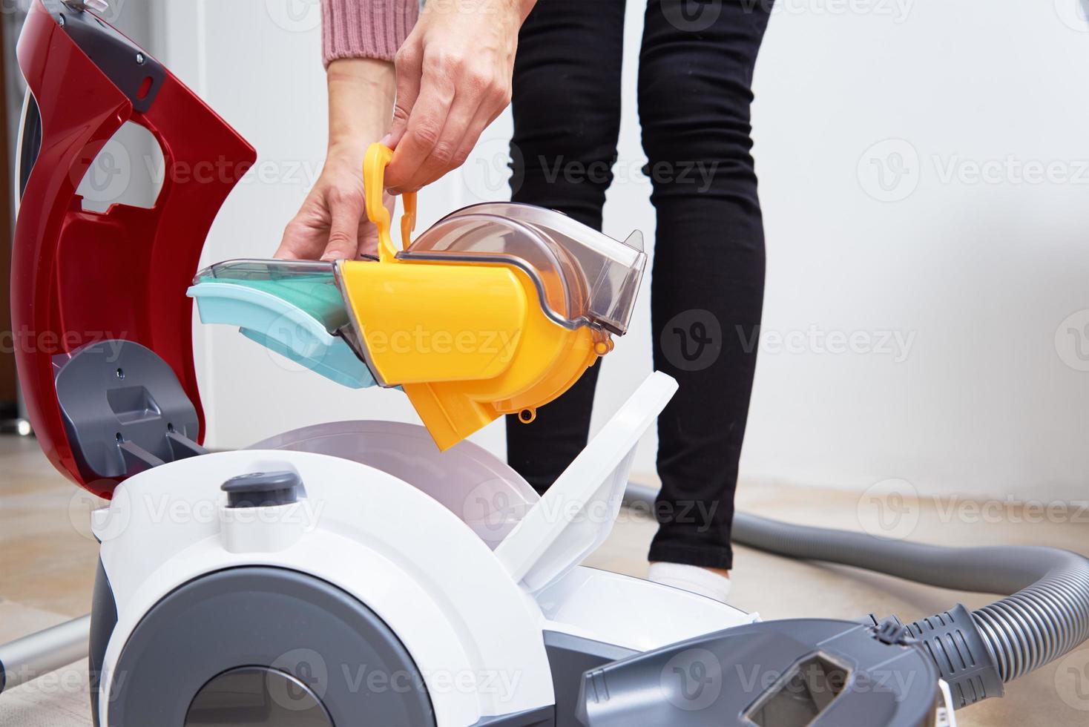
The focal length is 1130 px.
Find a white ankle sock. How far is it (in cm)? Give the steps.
Pixel: (691, 579)
Opposite edges: (650, 568), (728, 590)
Size in the image = sqrt((728 - 650)^2 + (590 - 568)^2) = 81 px
Physical size: about 7.2 cm
Distance = focal length * physical size / size in the image = 1130 * 7.2 / 81 = 100.4 cm
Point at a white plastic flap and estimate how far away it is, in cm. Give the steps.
Pixel: (583, 495)
Opposite edges: (519, 582), (668, 375)
Size in the image = sqrt((668 - 519)^2 + (582 - 375)^2) = 255 px
Physical size: about 16.8 cm
Distance = focal length * physical size / size in the image = 1130 * 16.8 / 255 = 74.4 cm
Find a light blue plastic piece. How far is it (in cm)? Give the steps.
Pixel: (281, 329)
Opposite edges: (194, 285), (372, 379)
Size in the image = sqrt((372 - 194)^2 + (379 - 285)^2) = 201 px
Physical size: about 14.1 cm
Distance = focal length * physical size / size in the image = 1130 * 14.1 / 201 = 79.3 cm
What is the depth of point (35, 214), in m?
0.82
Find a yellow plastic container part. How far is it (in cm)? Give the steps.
Pixel: (484, 307)
Opposite edges: (349, 311), (633, 300)
Size in the image = sqrt((633 - 349)^2 + (311 - 300)^2) = 284 px
Physical size: about 19.1 cm
Distance = focal length * physical size / size in the image = 1130 * 19.1 / 284 = 76.0 cm
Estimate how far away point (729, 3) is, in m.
1.07
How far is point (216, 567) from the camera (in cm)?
72.0
